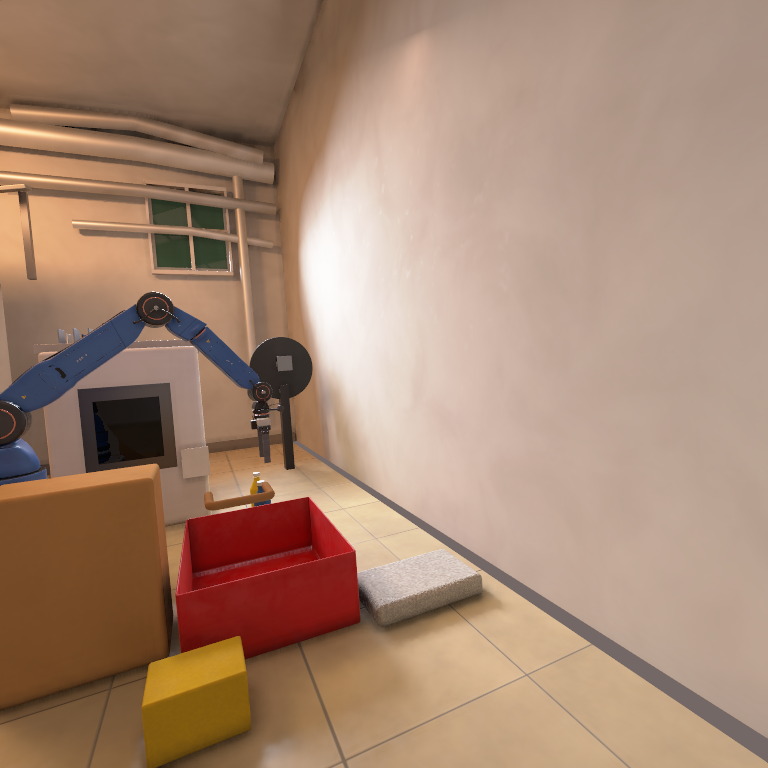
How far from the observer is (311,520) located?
1.62 m

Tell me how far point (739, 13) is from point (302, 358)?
2.63 m

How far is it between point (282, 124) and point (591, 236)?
3542mm

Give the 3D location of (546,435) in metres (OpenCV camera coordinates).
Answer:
(0.442, 0.140, 1.137)

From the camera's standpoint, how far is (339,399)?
278.6 centimetres

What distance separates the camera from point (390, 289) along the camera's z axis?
1.94 meters

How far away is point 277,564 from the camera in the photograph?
150.4 centimetres

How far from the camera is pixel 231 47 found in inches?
108.72

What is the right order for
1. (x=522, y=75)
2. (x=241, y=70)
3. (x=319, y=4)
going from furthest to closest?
(x=241, y=70)
(x=319, y=4)
(x=522, y=75)

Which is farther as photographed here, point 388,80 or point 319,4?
point 319,4

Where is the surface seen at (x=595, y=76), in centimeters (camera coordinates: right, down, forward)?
(46.5, -67.6, 92.0)

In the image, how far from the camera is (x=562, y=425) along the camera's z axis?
1084 mm

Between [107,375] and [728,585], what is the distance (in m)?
2.20

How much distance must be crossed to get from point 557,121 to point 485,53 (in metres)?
0.41

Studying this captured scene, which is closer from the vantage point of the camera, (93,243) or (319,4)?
(319,4)

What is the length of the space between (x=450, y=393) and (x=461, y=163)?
0.78 metres

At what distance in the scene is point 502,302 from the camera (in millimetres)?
1254

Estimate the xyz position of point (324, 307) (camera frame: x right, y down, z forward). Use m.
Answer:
(-0.416, -0.535, 2.927)

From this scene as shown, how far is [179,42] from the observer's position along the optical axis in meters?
2.69

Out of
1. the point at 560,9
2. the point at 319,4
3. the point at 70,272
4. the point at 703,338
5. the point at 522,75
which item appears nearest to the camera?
the point at 703,338

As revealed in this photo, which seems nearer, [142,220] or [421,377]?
[421,377]

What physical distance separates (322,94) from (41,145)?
90.77 inches

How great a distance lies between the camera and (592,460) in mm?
1009
